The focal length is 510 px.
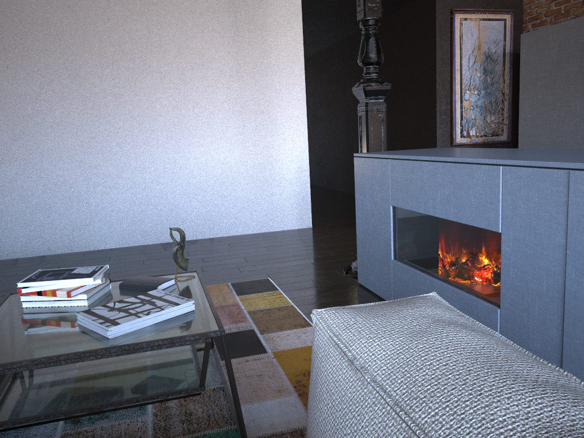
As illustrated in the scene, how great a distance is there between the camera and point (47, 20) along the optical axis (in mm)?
4427

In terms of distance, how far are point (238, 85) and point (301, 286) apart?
98.0 inches

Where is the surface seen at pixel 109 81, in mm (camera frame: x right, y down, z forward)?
(-1669, -1291, 4632)

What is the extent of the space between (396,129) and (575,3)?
2.31 metres

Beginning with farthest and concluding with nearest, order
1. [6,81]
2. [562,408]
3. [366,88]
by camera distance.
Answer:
1. [6,81]
2. [366,88]
3. [562,408]

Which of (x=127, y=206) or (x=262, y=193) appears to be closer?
(x=127, y=206)

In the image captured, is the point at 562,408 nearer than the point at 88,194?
Yes

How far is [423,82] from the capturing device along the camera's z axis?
228 inches

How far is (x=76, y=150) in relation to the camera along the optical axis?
4640mm

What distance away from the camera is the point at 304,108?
5174 mm

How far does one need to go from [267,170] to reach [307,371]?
3.30 m

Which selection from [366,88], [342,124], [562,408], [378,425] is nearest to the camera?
[562,408]

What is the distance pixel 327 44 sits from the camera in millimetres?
8311

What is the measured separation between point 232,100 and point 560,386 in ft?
15.3

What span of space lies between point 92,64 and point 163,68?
63cm

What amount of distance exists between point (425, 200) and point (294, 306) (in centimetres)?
99

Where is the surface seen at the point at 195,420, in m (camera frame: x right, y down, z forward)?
(-0.33, 0.69, 1.76)

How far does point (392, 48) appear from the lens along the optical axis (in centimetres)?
642

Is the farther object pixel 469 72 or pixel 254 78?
pixel 469 72

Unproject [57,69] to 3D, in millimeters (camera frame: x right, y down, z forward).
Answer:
(-2085, -1357, 4504)

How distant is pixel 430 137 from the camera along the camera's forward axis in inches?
227

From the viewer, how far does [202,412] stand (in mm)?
1808

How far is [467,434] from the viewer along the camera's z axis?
537 millimetres
